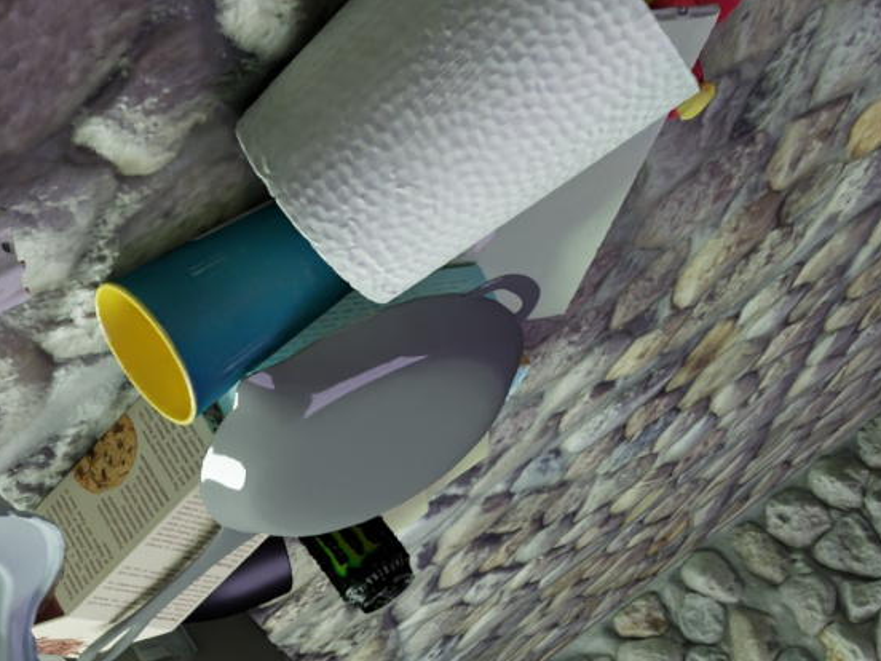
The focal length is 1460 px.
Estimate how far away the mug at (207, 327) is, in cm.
71.9
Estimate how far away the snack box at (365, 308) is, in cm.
82.4
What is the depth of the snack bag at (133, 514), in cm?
87.0
